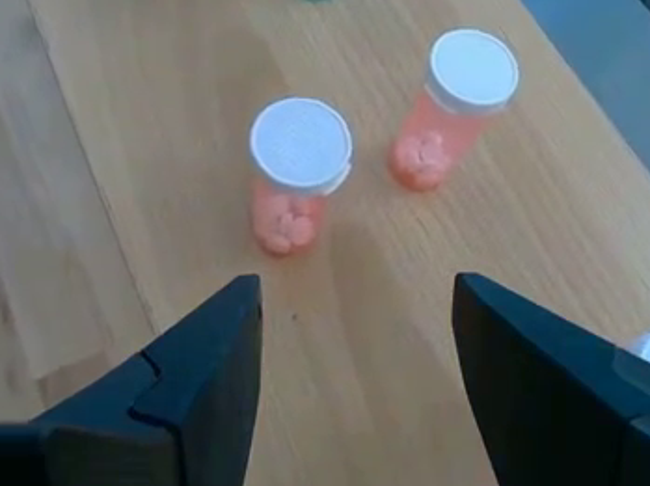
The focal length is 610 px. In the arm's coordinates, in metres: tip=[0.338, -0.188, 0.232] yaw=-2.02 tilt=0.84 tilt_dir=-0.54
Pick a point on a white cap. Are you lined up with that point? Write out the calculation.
White cap: at (300, 138)
Going straight down, the gripper lands at: (313, 386)
Gap right in the picture ≈ -0.011 m
Gap up in the picture ≈ 0.051 m
Picture right, in the arm's axes = (cos(yaw), sin(yaw)) = (cos(-2.02), sin(-2.02)) = (-0.434, -0.901)
Picture up, in the arm's axes = (-sin(yaw), cos(yaw)) = (0.901, -0.434)
Move = gap right · picture right + gap up · picture up = -0.011 · (-0.434, -0.901) + 0.051 · (0.901, -0.434) = (0.051, -0.012) m
Goal = tip + move = (0.338, -0.188) + (0.051, -0.012) = (0.389, -0.200) m
Distance to move = √(0.051² + (-0.012)²) = 0.052 m
Lined up (within 0.02 m)? 0.052 ≥ 0.02, so no
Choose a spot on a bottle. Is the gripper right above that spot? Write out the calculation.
Bottle: at (470, 90)
Going straight down, the gripper lands at: (313, 386)
Gap right in the picture ≈ 0.037 m
Gap up in the picture ≈ 0.070 m
Picture right, in the arm's axes = (cos(yaw), sin(yaw)) = (cos(-2.02), sin(-2.02)) = (-0.434, -0.901)
Picture up, in the arm's axes = (-sin(yaw), cos(yaw)) = (0.901, -0.434)
Move = gap right · picture right + gap up · picture up = 0.037 · (-0.434, -0.901) + 0.070 · (0.901, -0.434) = (0.047, -0.064) m
Goal = tip + move = (0.338, -0.188) + (0.047, -0.064) = (0.385, -0.252) m
Distance to move = √(0.047² + (-0.064)²) = 0.079 m
Lined up (within 0.02 m)? 0.079 ≥ 0.02, so no
